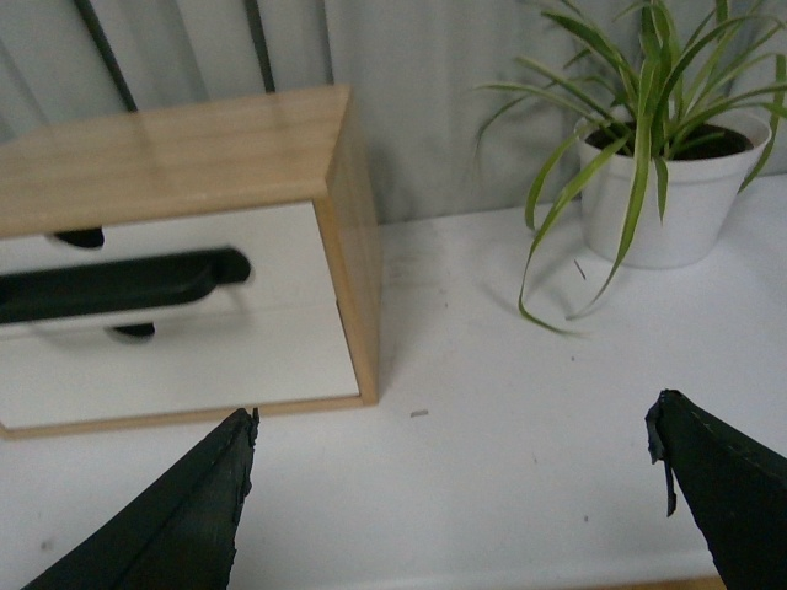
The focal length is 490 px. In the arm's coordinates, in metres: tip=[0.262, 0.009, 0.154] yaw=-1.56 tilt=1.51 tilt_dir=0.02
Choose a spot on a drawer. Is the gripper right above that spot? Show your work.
Drawer: pixel (284, 240)
Going straight down, the gripper lands: below the image
Offset right in the image ≈ -0.088 m
Offset up in the image ≈ 0.216 m
Image right, in the arm's axes = (cos(yaw), sin(yaw)) = (cos(-1.56), sin(-1.56)) = (0.011, -1.000)
Image up, in the arm's axes = (-sin(yaw), cos(yaw)) = (1.000, 0.011)
Move = offset right * image right + offset up * image up = -0.088 * (0.011, -1.000) + 0.216 * (1.000, 0.011) = (0.215, 0.090) m
New position = tip + move = (0.262, 0.009) + (0.215, 0.090) = (0.477, 0.099) m
Length of the move = sqrt(0.215^2 + 0.090^2) = 0.233 m
Lined up (within 0.02 m)? 0.233 >= 0.02, so no
